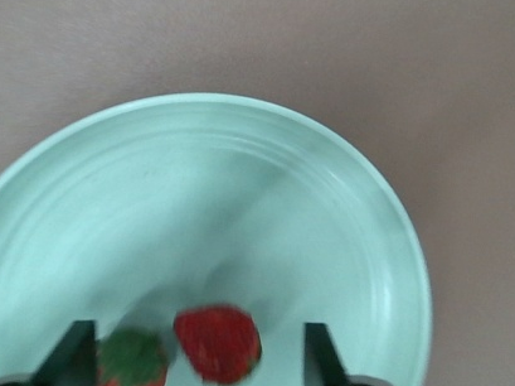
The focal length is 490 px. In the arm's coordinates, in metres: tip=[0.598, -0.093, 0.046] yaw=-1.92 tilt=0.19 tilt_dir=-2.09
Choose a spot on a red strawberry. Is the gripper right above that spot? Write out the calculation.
Red strawberry: at (219, 338)
Going straight down, the gripper lands at: (191, 307)
Error right in the image ≈ 0.009 m
Error up in the image ≈ -0.007 m
Image right, in the arm's axes = (cos(yaw), sin(yaw)) = (cos(-1.92), sin(-1.92)) = (-0.342, -0.940)
Image up, in the arm's axes = (-sin(yaw), cos(yaw)) = (0.940, -0.342)
Move = error right * image right + error up * image up = 0.009 * (-0.342, -0.940) + (-0.007) * (0.940, -0.342) = (-0.010, -0.006) m
Goal = tip + move = (0.598, -0.093) + (-0.010, -0.006) = (0.588, -0.099) m
Length of the move = sqrt((-0.010)^2 + (-0.006)^2) = 0.012 m
Lined up (within 0.02 m)? 0.012 < 0.02, so yes
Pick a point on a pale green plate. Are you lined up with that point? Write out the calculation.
Pale green plate: at (166, 203)
Going straight down, the gripper lands at: (191, 307)
Error right in the image ≈ -0.007 m
Error up in the image ≈ 0.039 m
Image right, in the arm's axes = (cos(yaw), sin(yaw)) = (cos(-1.92), sin(-1.92)) = (-0.342, -0.940)
Image up, in the arm's axes = (-sin(yaw), cos(yaw)) = (0.940, -0.342)
Move = error right * image right + error up * image up = -0.007 * (-0.342, -0.940) + 0.039 * (0.940, -0.342) = (0.039, -0.007) m
Goal = tip + move = (0.598, -0.093) + (0.039, -0.007) = (0.637, -0.100) m
Length of the move = sqrt(0.039^2 + (-0.007)^2) = 0.040 m
Lined up (within 0.02 m)? 0.040 >= 0.02, so no
